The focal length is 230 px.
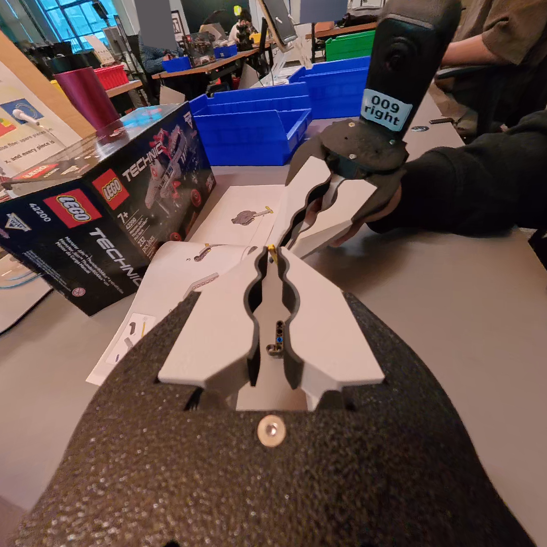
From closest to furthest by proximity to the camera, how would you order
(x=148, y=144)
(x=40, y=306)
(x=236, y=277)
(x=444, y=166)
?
(x=236, y=277) → (x=444, y=166) → (x=148, y=144) → (x=40, y=306)

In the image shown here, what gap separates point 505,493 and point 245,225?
13.81 inches

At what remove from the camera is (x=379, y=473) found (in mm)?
44

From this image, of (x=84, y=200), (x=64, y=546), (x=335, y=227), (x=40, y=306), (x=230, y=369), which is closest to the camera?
(x=64, y=546)

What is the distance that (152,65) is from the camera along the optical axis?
2.74 meters

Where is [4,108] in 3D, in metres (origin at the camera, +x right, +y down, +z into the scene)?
(-0.315, -0.193, 0.268)

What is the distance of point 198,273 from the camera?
0.836ft

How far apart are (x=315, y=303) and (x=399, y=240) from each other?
24.9 cm

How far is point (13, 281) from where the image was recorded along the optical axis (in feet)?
1.10

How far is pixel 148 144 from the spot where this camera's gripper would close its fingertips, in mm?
243

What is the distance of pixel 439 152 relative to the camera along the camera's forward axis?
0.863 feet

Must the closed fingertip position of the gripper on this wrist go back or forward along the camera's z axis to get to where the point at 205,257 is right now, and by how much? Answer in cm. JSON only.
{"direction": "forward", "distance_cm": 10.9}

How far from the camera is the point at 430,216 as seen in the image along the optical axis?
0.28m

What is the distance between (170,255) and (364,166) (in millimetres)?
229

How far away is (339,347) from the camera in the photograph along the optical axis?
0.07 metres

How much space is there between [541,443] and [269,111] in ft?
1.65

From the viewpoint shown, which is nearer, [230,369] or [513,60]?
[230,369]

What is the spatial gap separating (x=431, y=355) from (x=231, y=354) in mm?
196

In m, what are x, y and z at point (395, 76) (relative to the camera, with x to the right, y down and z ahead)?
(0.086, -0.140, 0.162)

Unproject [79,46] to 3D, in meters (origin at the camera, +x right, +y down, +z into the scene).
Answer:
(-4.042, -4.749, 4.791)

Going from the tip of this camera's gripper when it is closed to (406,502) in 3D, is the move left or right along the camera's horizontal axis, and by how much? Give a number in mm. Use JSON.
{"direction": "right", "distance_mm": 24}

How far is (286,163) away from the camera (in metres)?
0.49

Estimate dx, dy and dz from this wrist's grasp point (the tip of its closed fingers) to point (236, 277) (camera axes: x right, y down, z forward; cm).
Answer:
(-1.7, 1.6, -4.6)

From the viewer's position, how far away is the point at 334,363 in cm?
6.8

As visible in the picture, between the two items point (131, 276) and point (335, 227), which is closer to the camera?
point (335, 227)

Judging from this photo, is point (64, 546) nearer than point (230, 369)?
Yes

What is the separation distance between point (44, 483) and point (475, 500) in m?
0.27
